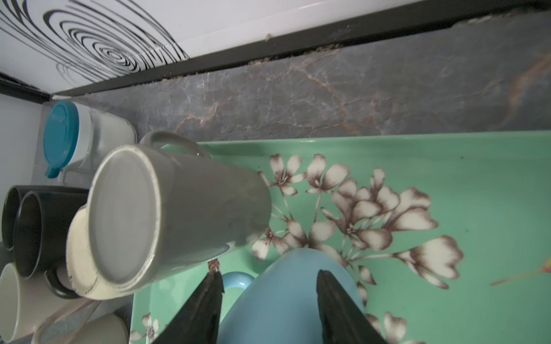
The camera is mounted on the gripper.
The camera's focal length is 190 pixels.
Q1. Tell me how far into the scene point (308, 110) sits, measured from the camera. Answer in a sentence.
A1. From the viewpoint of this photo, point (308, 110) is 0.186m away.

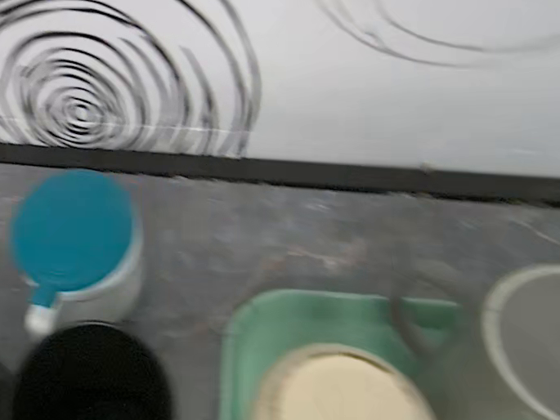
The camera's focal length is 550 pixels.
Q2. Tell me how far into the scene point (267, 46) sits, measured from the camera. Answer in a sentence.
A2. From the viewpoint of this photo, point (267, 46) is 0.423m away.

